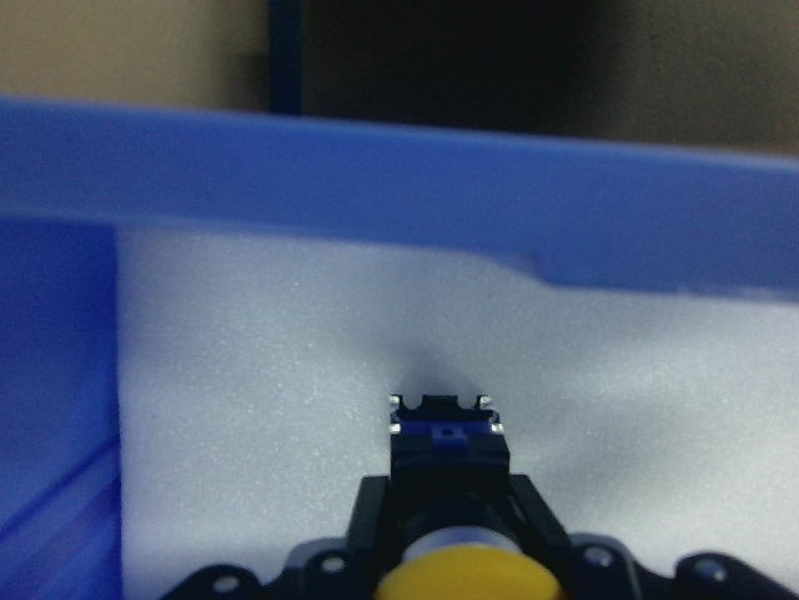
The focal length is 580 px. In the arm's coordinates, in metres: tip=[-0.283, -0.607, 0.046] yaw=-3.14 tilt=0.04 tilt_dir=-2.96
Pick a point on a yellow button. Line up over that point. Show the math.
Yellow button: pixel (467, 578)
Spot straight below the gripper: (437, 480)
Gap right in the picture: about -0.001 m
Gap up in the picture: about 0.013 m (measured in the arm's xy plane; from this camera angle, the point appears below the landing spot)
Picture right, in the arm's axes = (cos(yaw), sin(yaw)) = (cos(-3.14), sin(-3.14)) = (-1.000, -0.002)
Picture up, in the arm's axes = (-sin(yaw), cos(yaw)) = (0.002, -1.000)
Move = gap right * picture right + gap up * picture up = -0.001 * (-1.000, -0.002) + 0.013 * (0.002, -1.000) = (0.001, -0.013) m
New position = tip + move = (-0.283, -0.607) + (0.001, -0.013) = (-0.282, -0.620) m
Distance to move = sqrt(0.001^2 + (-0.013)^2) = 0.013 m
Lined up already (within 0.02 m)? 0.013 < 0.02, so yes
